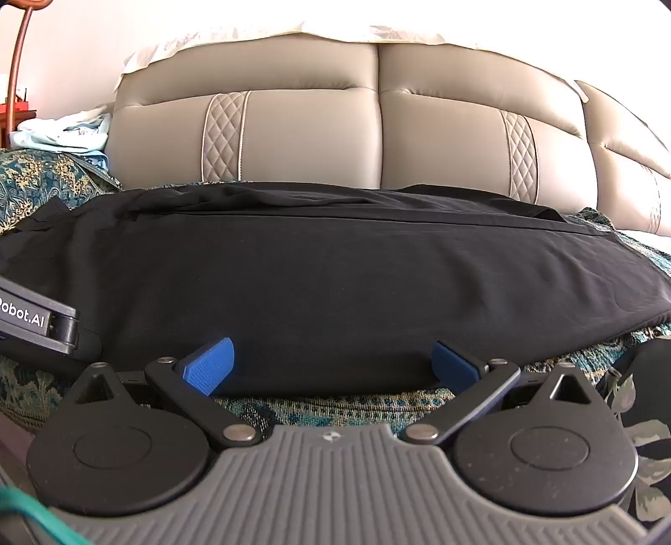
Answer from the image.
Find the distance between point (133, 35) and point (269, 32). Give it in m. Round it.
Roughly 0.61 meters.
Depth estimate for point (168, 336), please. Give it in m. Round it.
Roughly 0.14 meters.
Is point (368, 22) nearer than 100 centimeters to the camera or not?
Yep.
